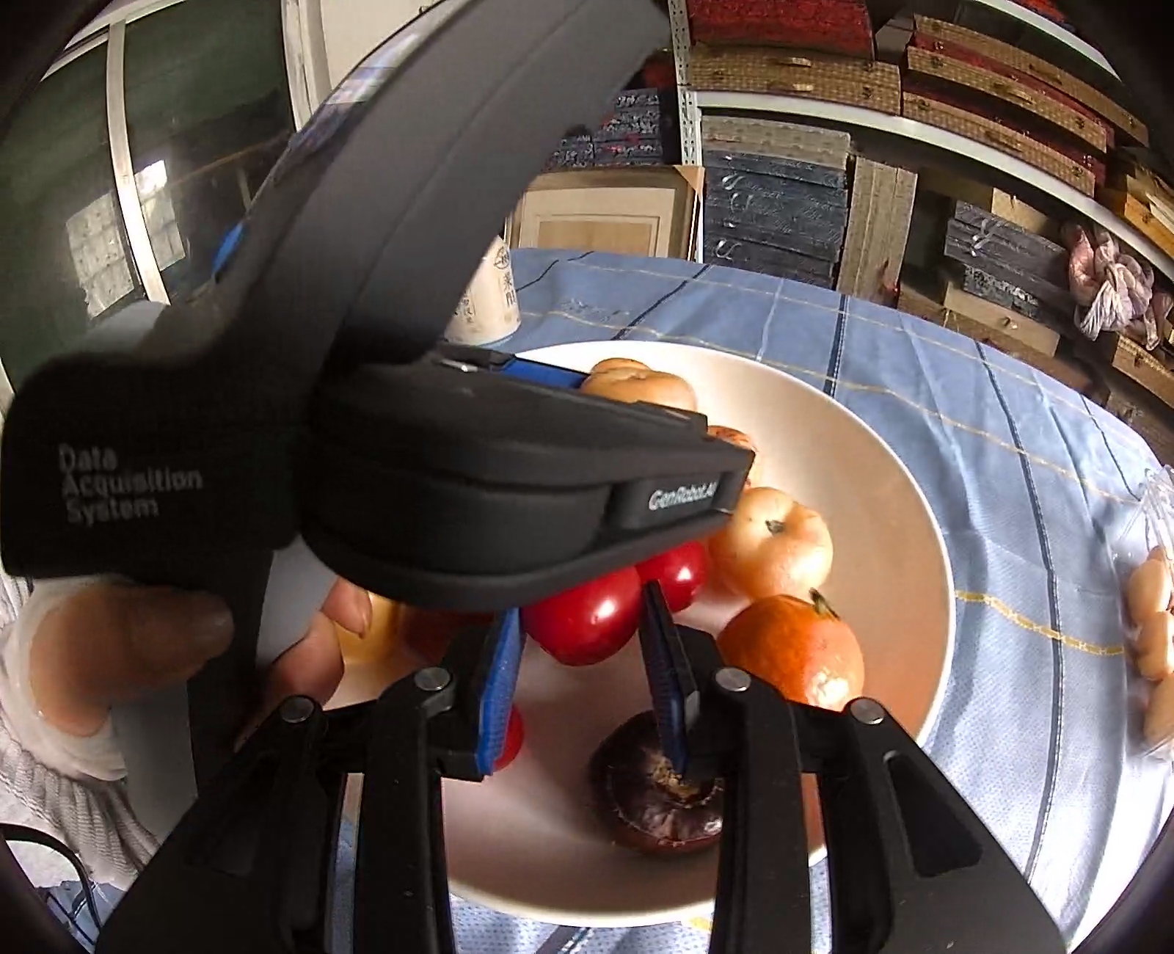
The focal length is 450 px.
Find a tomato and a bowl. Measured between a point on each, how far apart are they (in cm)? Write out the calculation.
Tomato: at (585, 624), depth ≈ 10.3 cm
Bowl: at (527, 849), depth ≈ 9.2 cm
Gap across the image ≈ 6.8 cm
Depth gap = 10.3 − 9.2 = 1.1 cm
Straight-line distance = √(gap across the image² + depth gap²) = √(6.8² + 1.1²) = 6.9 cm
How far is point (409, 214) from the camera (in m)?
0.038
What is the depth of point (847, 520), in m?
0.165
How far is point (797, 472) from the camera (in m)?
0.191
